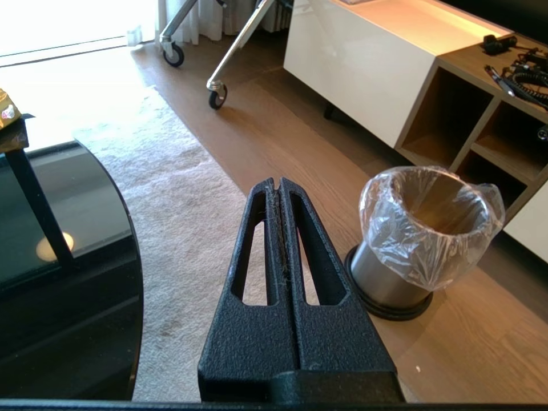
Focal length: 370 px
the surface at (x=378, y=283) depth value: 894 mm
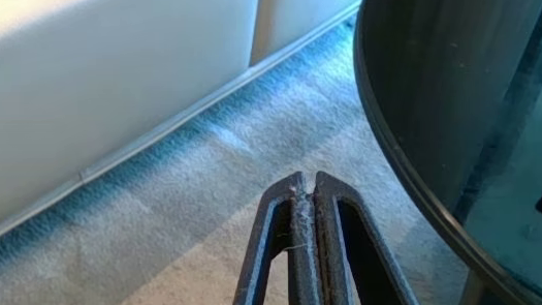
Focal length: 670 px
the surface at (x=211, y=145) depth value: 1264 mm
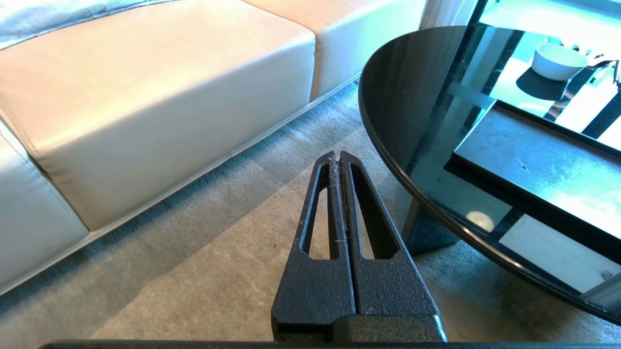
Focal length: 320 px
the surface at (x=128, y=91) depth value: 664 mm
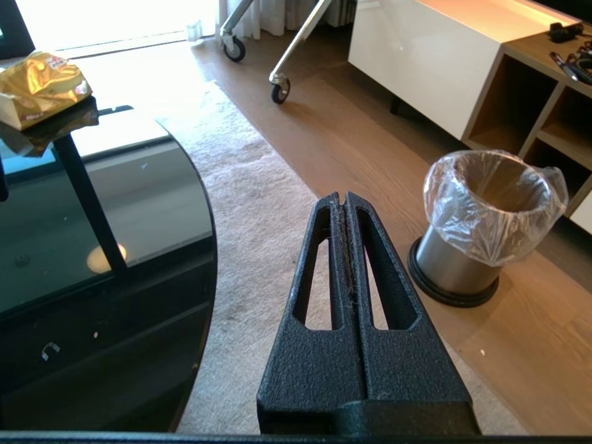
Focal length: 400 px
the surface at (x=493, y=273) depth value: 912 mm
